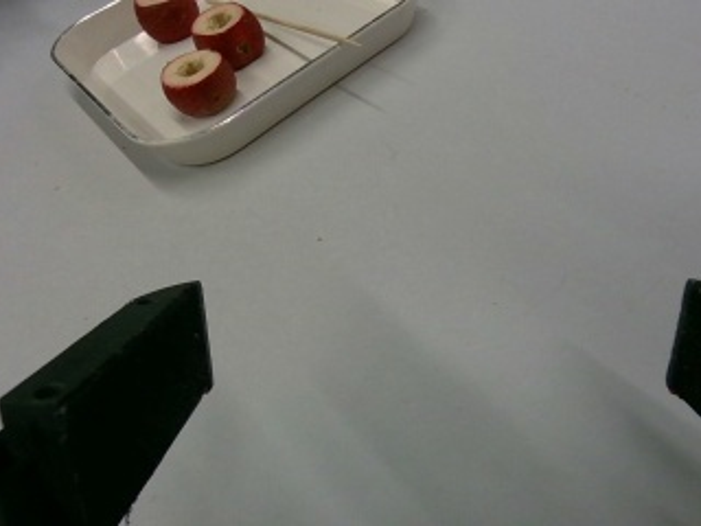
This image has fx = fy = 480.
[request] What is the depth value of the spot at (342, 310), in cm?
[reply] 14.1 centimeters
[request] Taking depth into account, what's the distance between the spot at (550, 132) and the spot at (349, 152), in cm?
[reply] 7.4 centimeters
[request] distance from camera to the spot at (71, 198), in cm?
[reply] 20.6 centimeters
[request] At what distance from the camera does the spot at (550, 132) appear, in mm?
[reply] 162 millimeters
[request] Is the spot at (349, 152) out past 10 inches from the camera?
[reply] no
